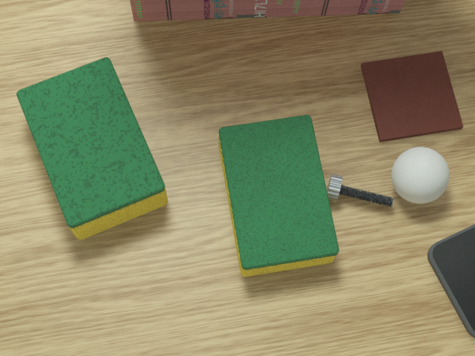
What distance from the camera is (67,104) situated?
0.557 metres

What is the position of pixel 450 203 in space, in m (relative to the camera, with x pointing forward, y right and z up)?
(0.584, 0.153, -0.018)

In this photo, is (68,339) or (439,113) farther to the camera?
(439,113)

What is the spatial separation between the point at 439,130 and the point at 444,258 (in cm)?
9.7

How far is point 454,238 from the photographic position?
1.861 ft

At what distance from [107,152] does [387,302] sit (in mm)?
218

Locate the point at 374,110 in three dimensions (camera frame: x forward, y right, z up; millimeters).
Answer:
(599, 101, 50)

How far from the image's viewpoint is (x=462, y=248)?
22.25 inches

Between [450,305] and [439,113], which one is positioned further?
[439,113]

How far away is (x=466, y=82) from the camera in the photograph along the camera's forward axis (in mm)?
614

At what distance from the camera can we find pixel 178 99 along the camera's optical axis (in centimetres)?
60.3

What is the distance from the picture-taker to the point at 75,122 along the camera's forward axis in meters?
0.553

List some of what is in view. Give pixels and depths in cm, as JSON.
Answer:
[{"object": "tile", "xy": [411, 96], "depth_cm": 60.3}, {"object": "bolt", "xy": [355, 193], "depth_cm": 57.1}]

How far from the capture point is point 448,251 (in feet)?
1.851

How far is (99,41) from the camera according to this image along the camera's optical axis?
2.023 ft

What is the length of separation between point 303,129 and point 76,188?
0.527 feet

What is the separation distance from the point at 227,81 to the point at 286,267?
0.151 metres
